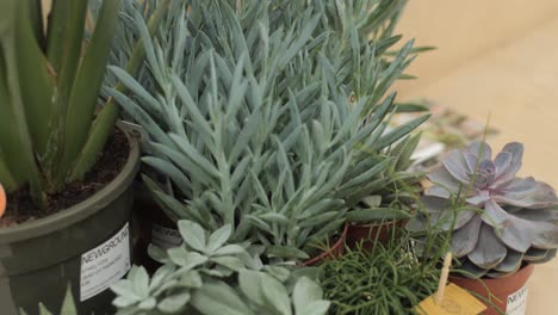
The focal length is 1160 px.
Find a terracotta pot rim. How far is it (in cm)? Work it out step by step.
Location: (490, 280)
Opposite edges: (450, 278), (533, 270)
Size in pixels = sqrt((533 - 450)^2 + (278 - 270)^2) = 83 px
Physical size: about 10.0 cm
Distance from the camera = focal length * physical size / size in pixels = 1160 * 10.0 / 83 = 139.8 cm
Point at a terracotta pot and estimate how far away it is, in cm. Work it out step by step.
Location: (371, 233)
Opposite edges: (346, 241), (404, 224)
Size in pixels = sqrt((404 - 346)^2 + (241 - 224)^2) = 60 px
Physical size: about 7.5 cm
Distance from the camera = focal length * physical size / size in pixels = 1160 * 7.5 / 60 = 145.0 cm
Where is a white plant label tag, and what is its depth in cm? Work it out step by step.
Location: (105, 264)
Opposite edges: (80, 300), (129, 227)
Size in pixels = sqrt((129 - 80)^2 + (300 - 227)^2) = 88 px
Physical size: about 9.7 cm
Distance from the camera = focal length * physical size / size in pixels = 1160 * 9.7 / 88 = 127.9 cm
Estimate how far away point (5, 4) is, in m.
1.085
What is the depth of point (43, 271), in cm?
122.4
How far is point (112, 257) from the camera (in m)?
1.294
